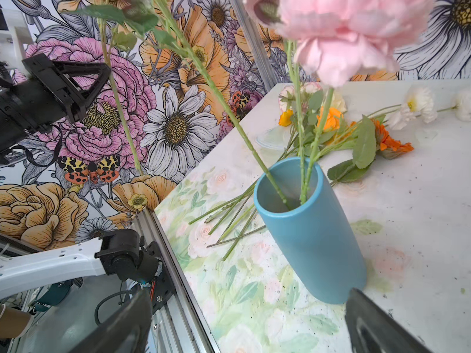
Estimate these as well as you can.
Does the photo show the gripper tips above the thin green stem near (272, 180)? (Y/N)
N
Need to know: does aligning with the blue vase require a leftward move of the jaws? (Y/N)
N
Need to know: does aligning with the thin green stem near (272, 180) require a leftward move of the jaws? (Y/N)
N
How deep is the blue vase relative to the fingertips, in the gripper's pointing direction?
0.080 metres
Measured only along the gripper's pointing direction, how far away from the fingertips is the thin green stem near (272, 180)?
0.131 metres
